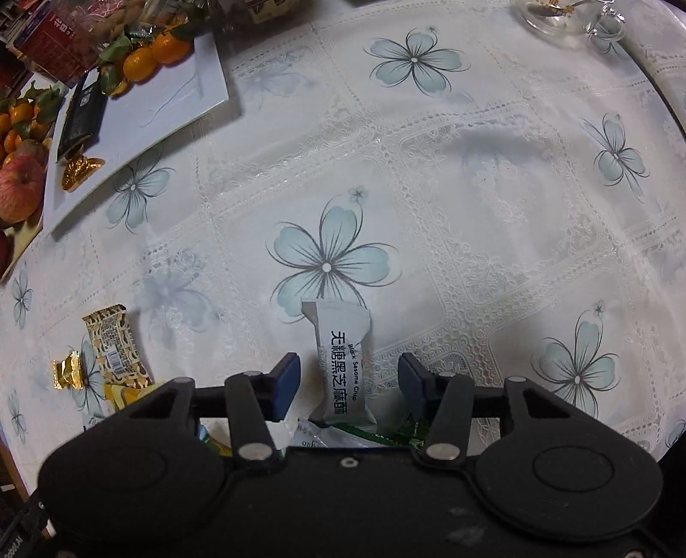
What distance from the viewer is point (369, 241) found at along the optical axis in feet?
0.622

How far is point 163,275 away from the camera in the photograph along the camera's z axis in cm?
20.3

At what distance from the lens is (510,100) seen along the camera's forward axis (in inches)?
7.45

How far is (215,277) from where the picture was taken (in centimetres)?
19.8

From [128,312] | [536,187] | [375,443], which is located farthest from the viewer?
[128,312]

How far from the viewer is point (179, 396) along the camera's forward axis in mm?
75

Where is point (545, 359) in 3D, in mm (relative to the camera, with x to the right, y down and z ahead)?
(119, 48, 168)

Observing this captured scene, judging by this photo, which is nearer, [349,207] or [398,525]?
[398,525]

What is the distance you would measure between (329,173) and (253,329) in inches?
4.31

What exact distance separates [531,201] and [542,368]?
0.348ft

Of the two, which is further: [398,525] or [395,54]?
[395,54]

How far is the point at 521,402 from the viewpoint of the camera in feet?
0.240

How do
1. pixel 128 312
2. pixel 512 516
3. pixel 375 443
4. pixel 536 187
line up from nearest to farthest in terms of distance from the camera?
1. pixel 512 516
2. pixel 375 443
3. pixel 536 187
4. pixel 128 312

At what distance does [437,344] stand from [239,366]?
0.123m

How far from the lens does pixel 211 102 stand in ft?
0.634

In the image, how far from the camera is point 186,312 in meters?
0.198

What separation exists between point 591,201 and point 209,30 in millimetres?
353

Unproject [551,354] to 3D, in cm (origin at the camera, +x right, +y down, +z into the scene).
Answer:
(12.4, 4.5, 16.8)

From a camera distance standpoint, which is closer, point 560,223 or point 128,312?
point 560,223

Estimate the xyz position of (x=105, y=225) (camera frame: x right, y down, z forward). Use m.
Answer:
(-0.216, -0.050, 0.215)

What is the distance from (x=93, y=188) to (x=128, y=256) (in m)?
0.077

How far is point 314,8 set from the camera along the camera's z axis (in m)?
0.220

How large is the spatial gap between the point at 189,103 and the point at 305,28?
12.1 centimetres
